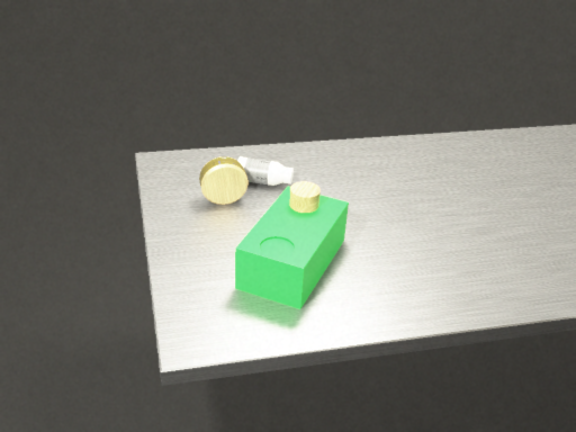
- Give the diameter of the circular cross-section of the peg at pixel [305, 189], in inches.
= 2
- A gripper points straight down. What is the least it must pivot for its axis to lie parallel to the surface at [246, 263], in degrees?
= 0
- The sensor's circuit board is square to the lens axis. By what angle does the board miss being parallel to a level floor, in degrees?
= 56
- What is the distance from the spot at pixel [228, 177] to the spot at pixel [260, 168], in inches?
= 4
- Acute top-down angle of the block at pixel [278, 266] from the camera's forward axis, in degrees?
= 21
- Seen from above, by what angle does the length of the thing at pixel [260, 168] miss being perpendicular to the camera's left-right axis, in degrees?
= 81
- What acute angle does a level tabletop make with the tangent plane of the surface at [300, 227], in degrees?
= 0
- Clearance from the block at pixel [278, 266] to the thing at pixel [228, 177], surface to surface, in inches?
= 4
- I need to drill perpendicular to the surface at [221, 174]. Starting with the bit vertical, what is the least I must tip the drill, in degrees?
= 89
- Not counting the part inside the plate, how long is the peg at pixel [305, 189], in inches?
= 1
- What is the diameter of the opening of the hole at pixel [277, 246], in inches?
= 2
